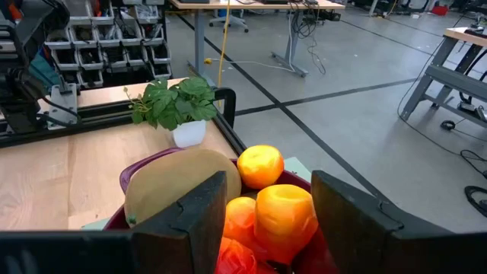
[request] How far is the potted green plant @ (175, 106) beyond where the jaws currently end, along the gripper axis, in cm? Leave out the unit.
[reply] 32.7
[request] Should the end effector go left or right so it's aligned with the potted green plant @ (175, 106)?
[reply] left
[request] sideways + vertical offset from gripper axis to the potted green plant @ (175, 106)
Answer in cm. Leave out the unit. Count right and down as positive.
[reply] [-13.3, 4.4]
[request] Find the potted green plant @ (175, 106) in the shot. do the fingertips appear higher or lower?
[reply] lower
